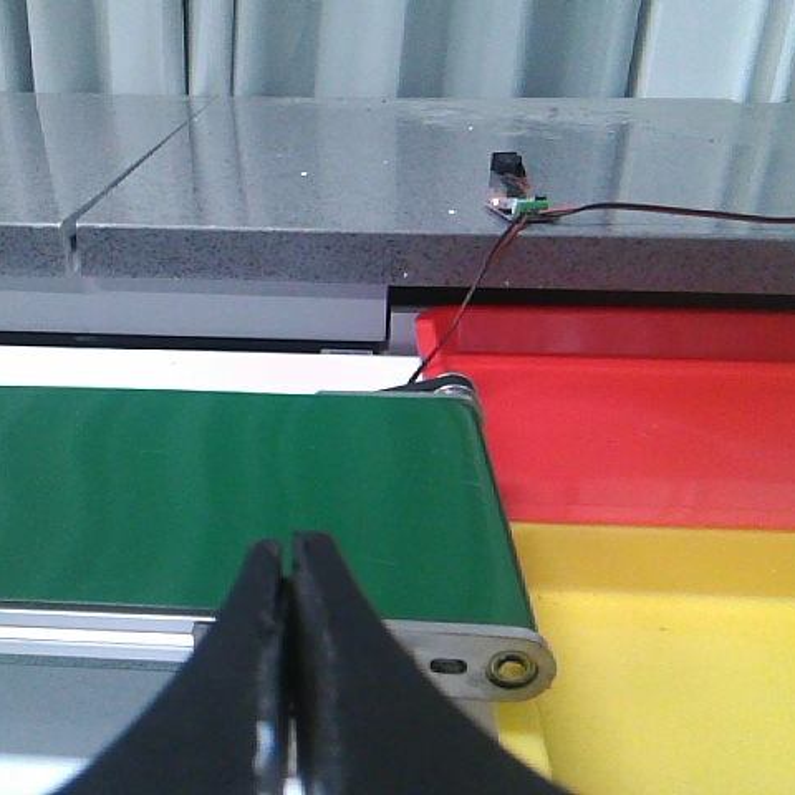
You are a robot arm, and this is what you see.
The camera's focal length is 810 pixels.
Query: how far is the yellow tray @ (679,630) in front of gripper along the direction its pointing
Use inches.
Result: 7.6in.
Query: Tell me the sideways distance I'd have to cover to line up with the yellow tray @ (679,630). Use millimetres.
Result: Right by 164mm.
